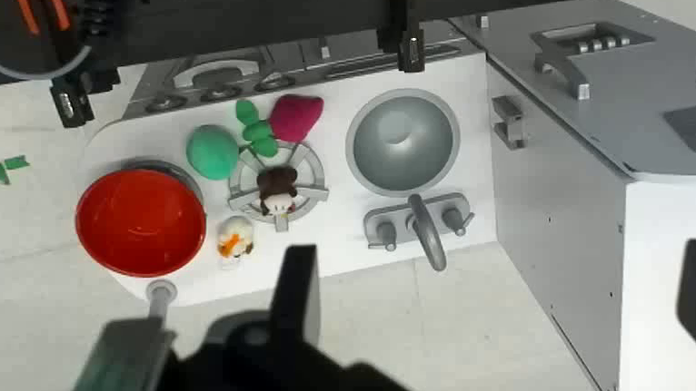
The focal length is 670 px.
Out of the green ball-like toy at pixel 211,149 and the red bowl at pixel 138,210, which is the smaller object in actual size?
the green ball-like toy
To bring the green ball-like toy over to the red bowl at pixel 138,210, does the robot need to move it down or up in the image?
down
Centring the red bowl at pixel 138,210 horizontally in the frame: does it need to travel right or left?
right
Without touching the camera, which way should the green ball-like toy be moved sideways so that it's centred horizontally in the frame?
right
